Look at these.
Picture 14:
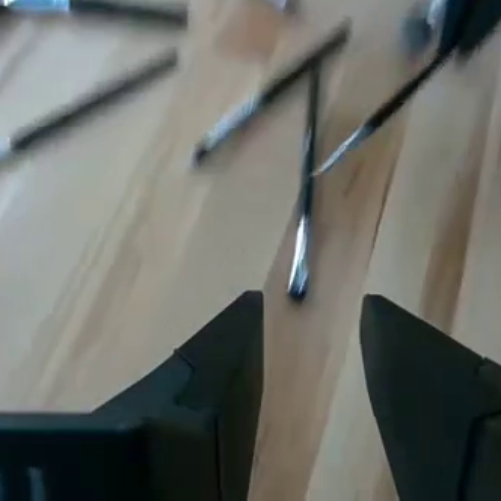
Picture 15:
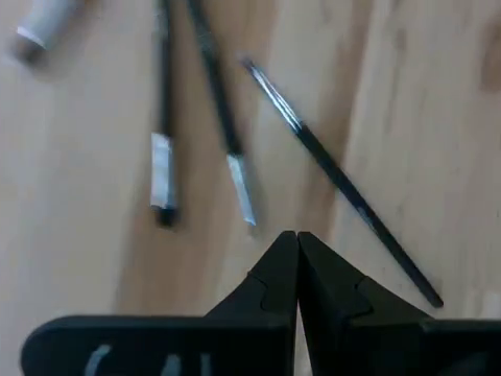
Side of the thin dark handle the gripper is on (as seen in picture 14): right
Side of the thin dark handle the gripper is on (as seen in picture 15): left
